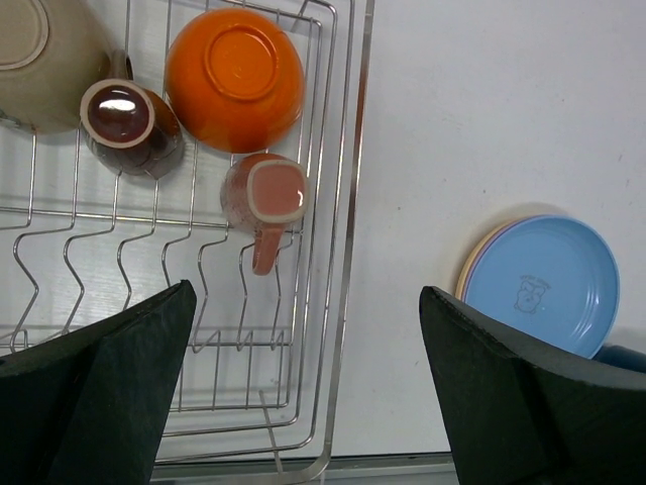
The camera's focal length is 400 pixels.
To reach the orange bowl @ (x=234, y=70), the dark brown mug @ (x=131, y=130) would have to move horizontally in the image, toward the right.
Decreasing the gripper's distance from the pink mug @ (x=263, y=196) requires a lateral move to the left.
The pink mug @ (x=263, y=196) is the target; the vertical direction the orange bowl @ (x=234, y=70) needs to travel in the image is down.
